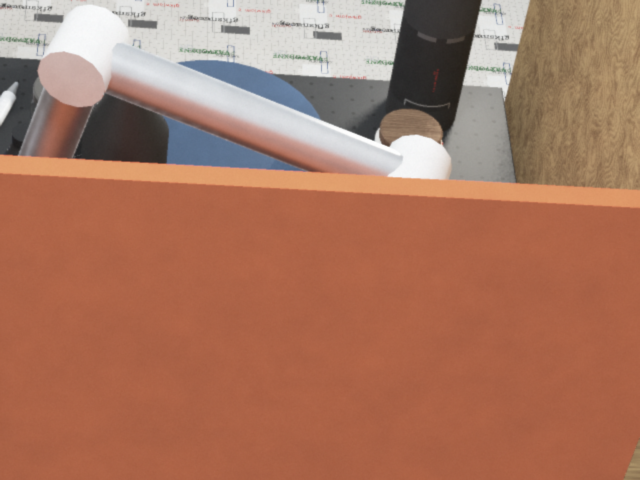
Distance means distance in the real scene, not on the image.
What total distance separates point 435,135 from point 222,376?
1.961 ft

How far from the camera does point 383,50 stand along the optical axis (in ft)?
11.111

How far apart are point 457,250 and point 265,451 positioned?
30.9 cm

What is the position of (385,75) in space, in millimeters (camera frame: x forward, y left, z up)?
(3341, -114, 287)

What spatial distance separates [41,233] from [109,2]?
1907 mm

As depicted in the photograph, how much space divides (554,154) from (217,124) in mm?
572

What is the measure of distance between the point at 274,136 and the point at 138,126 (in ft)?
0.783

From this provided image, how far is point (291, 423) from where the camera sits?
1727 mm

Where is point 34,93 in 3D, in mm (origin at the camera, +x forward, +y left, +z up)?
(2122, 317, 162)

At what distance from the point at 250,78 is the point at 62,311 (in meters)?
0.803

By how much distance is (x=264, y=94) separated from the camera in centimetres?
234.0

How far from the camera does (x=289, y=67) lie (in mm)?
3326

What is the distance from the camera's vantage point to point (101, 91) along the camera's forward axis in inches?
66.12

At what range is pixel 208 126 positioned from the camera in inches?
67.52

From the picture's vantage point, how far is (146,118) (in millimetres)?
1915

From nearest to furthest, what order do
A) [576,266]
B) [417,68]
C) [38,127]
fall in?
[576,266]
[38,127]
[417,68]

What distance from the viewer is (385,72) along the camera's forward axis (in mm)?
3347

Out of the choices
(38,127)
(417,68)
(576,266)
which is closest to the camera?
(576,266)

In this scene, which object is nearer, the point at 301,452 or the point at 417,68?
the point at 301,452

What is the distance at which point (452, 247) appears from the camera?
156.6 centimetres

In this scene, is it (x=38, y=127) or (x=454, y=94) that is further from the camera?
(x=454, y=94)

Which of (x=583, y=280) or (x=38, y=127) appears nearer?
(x=583, y=280)

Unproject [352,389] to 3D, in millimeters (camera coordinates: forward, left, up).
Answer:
(1695, -29, -132)
